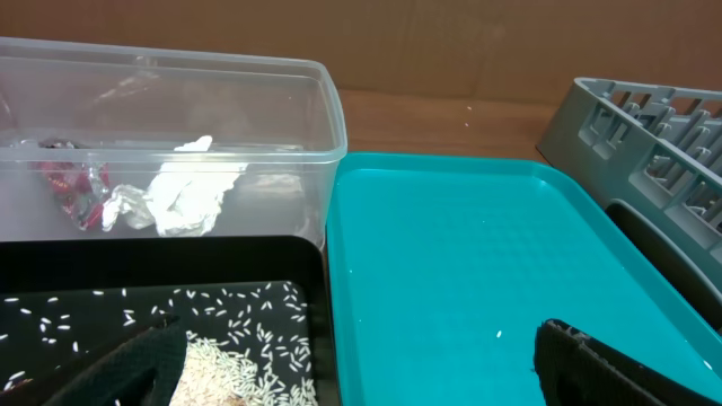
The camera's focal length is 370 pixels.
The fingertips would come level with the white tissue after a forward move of 158 mm.
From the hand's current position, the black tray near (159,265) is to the left.
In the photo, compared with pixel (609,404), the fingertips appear higher.
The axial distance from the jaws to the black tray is 141 mm.
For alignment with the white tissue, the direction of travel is left.
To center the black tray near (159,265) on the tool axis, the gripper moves 143 mm left and 80 mm down.
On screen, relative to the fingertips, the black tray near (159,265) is higher.
